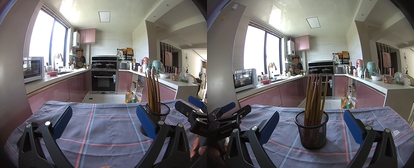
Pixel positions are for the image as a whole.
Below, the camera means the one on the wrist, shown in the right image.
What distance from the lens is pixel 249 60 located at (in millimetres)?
1167

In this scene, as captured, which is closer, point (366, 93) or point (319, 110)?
point (319, 110)

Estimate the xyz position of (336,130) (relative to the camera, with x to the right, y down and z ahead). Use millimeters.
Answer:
(91, 147, 249)

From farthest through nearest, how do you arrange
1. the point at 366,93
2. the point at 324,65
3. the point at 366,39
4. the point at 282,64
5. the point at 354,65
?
the point at 324,65 > the point at 282,64 > the point at 354,65 > the point at 366,39 > the point at 366,93

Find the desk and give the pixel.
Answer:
(381, 116)

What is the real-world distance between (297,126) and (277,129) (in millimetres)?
82

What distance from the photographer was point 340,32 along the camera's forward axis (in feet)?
6.856

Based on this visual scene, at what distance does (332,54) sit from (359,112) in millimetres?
2739

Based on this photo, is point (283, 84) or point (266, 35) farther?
point (266, 35)

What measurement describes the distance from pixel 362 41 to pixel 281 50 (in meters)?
2.343

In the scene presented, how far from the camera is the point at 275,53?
204.8cm

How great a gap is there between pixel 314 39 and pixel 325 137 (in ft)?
10.456

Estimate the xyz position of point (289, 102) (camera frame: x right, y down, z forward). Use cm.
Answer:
(-42.3, 25.8, 156.0)

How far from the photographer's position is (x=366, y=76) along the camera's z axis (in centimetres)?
106.9

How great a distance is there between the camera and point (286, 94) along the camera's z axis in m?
1.443

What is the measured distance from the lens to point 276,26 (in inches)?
59.36

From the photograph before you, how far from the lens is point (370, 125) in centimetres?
22.5

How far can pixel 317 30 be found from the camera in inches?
80.59
